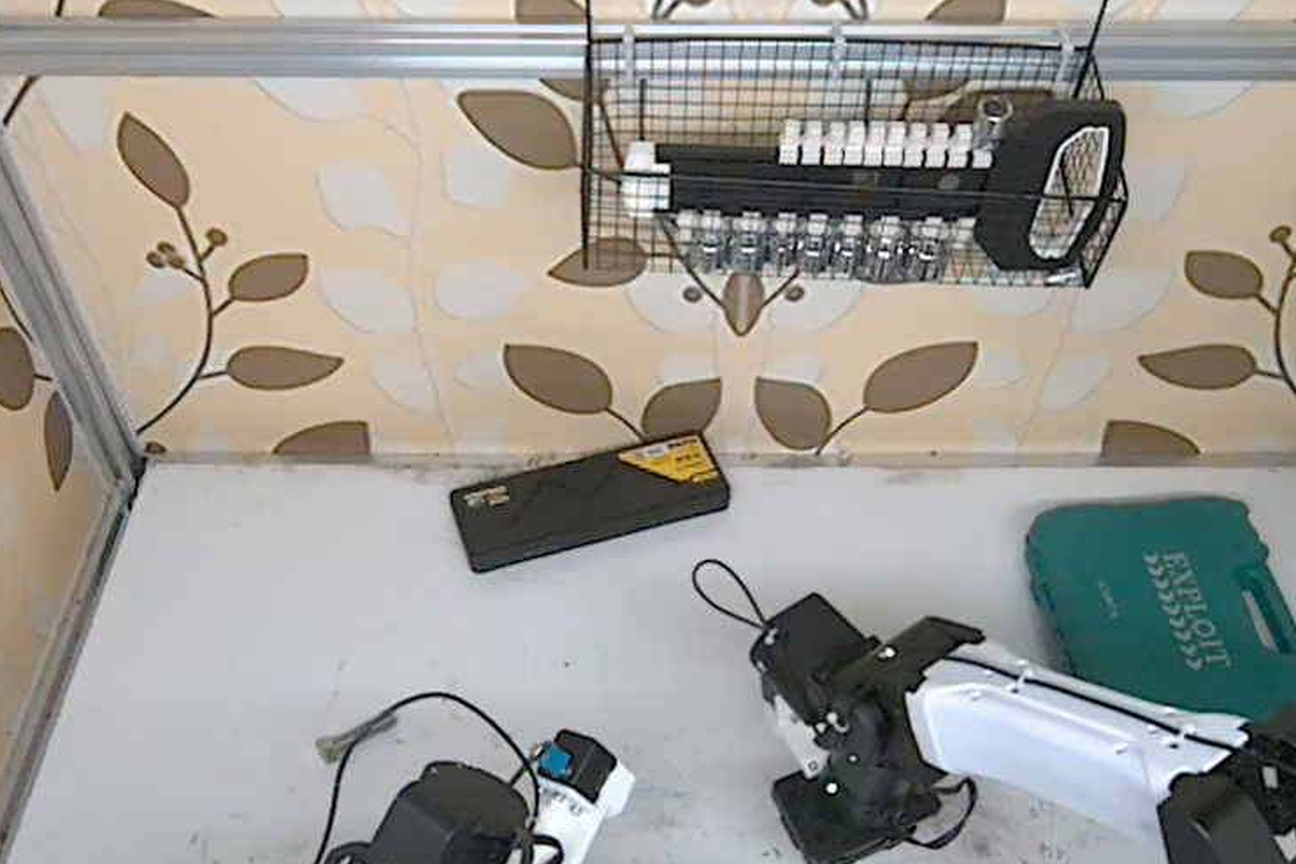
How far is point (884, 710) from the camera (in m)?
0.718
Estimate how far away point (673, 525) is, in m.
1.179
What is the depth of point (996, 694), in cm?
66.2
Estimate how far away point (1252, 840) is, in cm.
52.8
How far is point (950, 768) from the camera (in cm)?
70.2
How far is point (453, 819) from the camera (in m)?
0.590
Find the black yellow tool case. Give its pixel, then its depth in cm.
(532, 511), 116.7 cm
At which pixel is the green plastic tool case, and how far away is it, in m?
(1182, 599), 1.058 m
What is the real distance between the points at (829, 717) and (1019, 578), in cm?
46.4
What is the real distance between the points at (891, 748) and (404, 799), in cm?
28.4
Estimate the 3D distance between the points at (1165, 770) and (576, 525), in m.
0.677
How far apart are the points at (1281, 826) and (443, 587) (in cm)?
76.3
